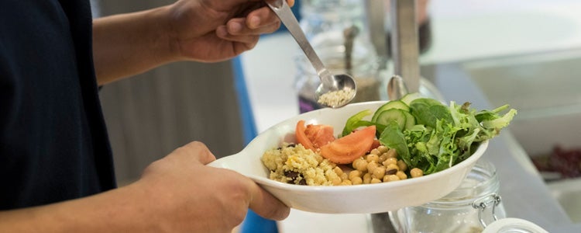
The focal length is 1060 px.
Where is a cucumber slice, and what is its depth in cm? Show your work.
Pixel: (389, 107)
Edge pixels: (371, 117), (406, 104)
Span in the image = √((406 − 371)² + (117 − 104)²) = 37 px
True span ≈ 4.2 cm
Distance = focal length × true span ÷ span in the image = 1060 × 4.2 ÷ 37 = 120.3 cm
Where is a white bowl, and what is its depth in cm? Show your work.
Pixel: (342, 194)
Edge pixels: (209, 164), (455, 187)
Span in the image = √((455 − 209)² + (187 − 164)²) = 247 px
True span ≈ 25.5 cm
Distance = focal length × true span ÷ span in the image = 1060 × 25.5 ÷ 247 = 109.4 cm
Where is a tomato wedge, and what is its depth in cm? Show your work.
Pixel: (349, 146)
Edge pixels: (324, 157), (374, 134)
Span in the image = √((374 − 324)² + (157 − 134)²) = 55 px
True span ≈ 6.0 cm
Distance = focal length × true span ÷ span in the image = 1060 × 6.0 ÷ 55 = 115.6 cm
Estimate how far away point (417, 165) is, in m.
1.14
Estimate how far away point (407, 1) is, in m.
1.45
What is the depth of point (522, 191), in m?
1.40
